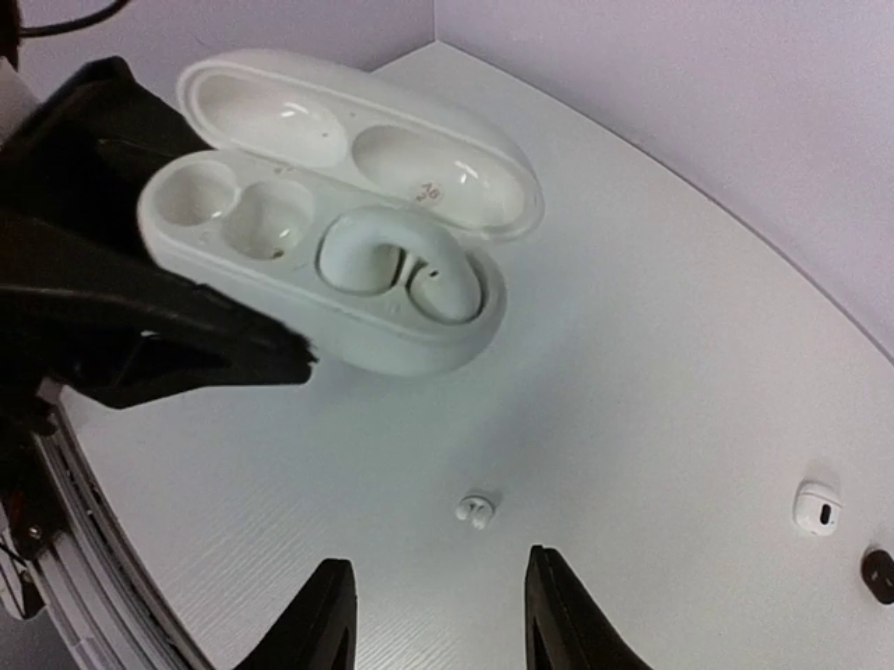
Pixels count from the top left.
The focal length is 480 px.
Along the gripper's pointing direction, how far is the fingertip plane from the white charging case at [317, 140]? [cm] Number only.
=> 1.9
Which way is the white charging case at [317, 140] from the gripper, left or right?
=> left
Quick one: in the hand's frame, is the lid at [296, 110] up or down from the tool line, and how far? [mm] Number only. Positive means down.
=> -90
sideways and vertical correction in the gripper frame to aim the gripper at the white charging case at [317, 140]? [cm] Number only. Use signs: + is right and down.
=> [-1.9, -8.5]
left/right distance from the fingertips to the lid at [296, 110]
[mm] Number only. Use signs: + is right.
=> -22
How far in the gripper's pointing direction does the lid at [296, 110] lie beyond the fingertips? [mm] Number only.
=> 18
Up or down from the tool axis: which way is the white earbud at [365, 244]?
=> up
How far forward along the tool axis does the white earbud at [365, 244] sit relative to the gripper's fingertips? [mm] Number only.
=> 6
